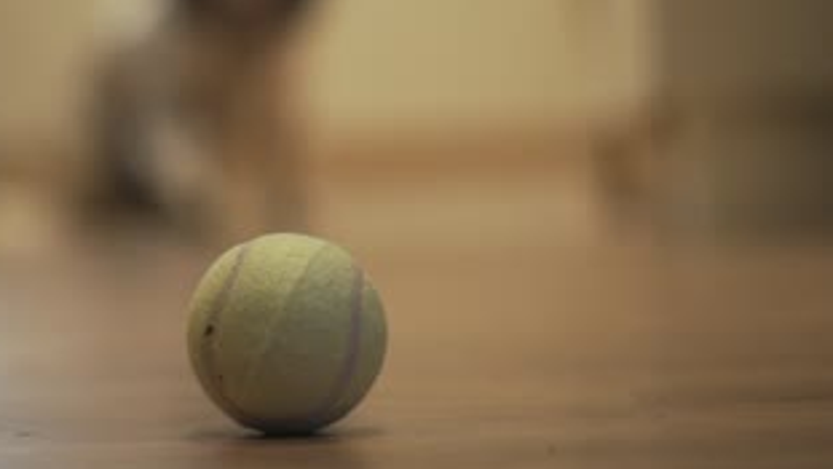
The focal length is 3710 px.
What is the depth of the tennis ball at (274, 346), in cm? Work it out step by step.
Edges: (184, 333), (388, 333)
Physical size ~ 6.6 cm
Apparent size = 388 - 184 = 204 px
Depth = focal length * physical size / apparent size = 3710 * 6.6 / 204 = 120.0 cm
